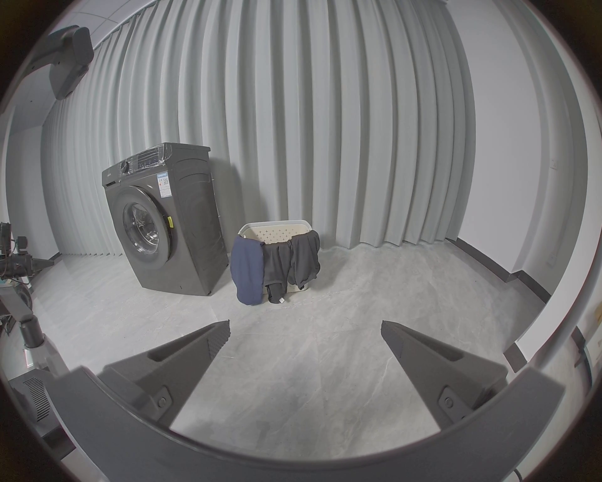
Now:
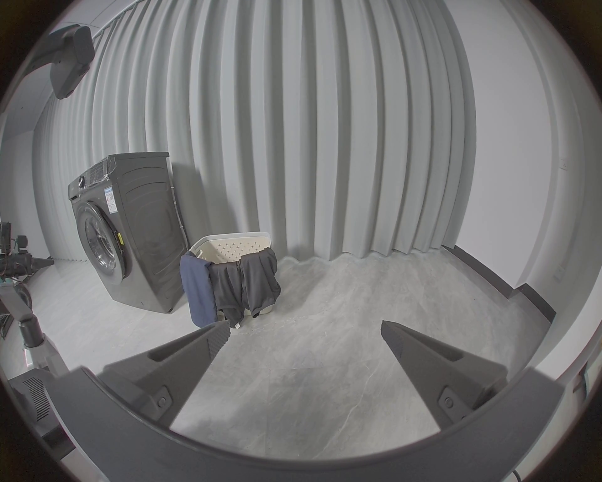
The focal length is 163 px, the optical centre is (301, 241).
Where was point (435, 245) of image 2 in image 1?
[439, 237]
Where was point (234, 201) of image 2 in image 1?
[268, 194]
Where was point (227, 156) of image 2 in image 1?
[262, 154]
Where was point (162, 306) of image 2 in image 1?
[203, 288]
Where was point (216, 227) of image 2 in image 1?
[250, 218]
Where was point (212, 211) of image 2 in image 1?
[247, 203]
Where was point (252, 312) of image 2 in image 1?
[299, 285]
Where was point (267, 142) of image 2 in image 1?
[301, 144]
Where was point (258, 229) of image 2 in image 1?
[287, 220]
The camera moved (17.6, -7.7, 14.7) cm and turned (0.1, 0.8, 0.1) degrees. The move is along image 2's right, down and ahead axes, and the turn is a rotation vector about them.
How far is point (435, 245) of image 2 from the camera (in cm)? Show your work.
In image 1: (439, 237)
Lens distortion: too large to triangulate
Depth ≈ 124.8 cm
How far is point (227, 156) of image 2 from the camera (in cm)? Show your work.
In image 1: (262, 154)
Lens distortion: too large to triangulate
Depth ≈ 89.6 cm
